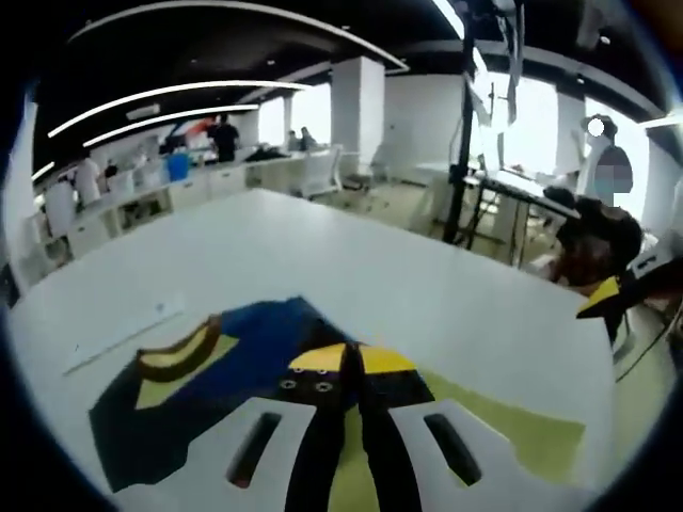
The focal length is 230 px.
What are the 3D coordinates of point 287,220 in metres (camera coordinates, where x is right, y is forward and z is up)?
(-0.153, 0.538, 0.077)

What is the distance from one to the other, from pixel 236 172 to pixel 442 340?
229.8 cm

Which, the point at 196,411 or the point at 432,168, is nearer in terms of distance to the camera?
the point at 196,411

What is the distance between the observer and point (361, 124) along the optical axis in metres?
3.646

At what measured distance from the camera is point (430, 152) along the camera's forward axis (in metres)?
3.993

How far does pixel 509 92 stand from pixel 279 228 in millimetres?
1543

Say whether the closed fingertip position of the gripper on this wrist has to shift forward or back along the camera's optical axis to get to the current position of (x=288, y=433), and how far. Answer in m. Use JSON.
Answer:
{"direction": "back", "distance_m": 0.079}

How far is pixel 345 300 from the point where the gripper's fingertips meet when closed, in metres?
0.162

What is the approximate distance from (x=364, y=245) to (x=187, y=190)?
193.6cm

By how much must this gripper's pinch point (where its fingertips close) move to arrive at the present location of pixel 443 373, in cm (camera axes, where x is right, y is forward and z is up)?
(9.3, 5.9, -6.7)

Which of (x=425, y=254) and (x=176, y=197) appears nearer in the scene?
(x=425, y=254)

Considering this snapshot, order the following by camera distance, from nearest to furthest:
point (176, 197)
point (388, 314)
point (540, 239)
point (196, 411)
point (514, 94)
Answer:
point (196, 411) < point (388, 314) < point (514, 94) < point (176, 197) < point (540, 239)

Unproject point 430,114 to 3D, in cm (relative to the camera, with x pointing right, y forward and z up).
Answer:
(159.7, 370.7, 271.8)

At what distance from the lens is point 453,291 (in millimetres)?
298

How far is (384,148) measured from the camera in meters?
3.289

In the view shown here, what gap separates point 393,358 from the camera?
0.093m

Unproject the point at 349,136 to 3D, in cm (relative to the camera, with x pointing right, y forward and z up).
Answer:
(-1.1, 388.6, 217.7)

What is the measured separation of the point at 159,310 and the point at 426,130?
15.653ft

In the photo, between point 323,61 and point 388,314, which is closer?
point 388,314

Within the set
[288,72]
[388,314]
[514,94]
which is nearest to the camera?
[388,314]

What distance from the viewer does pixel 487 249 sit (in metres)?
2.106

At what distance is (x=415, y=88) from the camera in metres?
3.639

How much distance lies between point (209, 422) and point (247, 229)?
43.2 centimetres

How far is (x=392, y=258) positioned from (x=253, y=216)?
1.299 ft

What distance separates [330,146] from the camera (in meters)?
2.211

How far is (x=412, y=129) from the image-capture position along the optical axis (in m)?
4.020

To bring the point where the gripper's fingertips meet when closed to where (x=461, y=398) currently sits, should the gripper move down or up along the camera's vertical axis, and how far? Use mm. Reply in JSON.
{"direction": "down", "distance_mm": 82}
